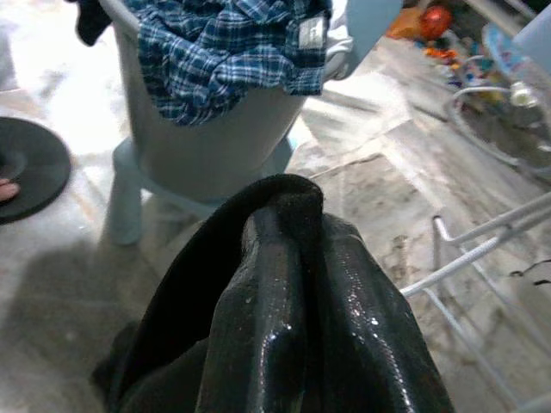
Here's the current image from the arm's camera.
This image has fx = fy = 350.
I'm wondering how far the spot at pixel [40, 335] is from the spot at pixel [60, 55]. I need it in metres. 0.848 m
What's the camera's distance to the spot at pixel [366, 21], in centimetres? 58.4 cm
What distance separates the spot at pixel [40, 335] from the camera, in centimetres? 67.2 cm
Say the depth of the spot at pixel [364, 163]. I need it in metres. 1.278 m
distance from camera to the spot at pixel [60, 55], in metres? 1.075 m
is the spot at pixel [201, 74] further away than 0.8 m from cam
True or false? false
